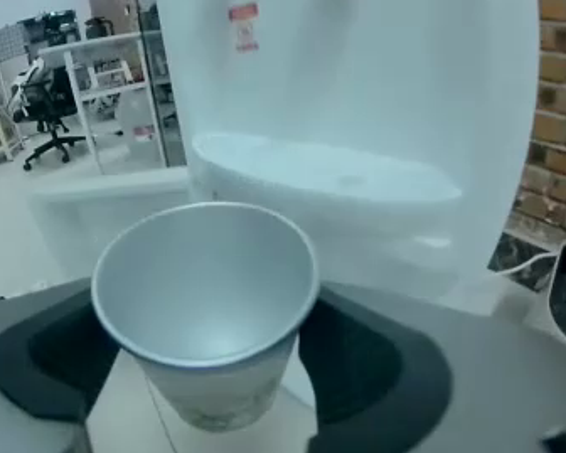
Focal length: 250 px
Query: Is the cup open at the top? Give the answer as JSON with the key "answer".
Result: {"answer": "yes"}
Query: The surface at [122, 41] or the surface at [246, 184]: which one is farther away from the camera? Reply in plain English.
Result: My answer is the surface at [122, 41].
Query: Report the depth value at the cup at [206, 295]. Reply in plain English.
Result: Somewhere near 10.6 centimeters.
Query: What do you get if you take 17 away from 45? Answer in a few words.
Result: You get 28.
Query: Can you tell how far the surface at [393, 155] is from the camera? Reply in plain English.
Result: I'd say 16.5 centimeters.
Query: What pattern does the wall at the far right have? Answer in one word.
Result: Brick
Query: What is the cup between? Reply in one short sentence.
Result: The cup is between the two dark gripper fingers.
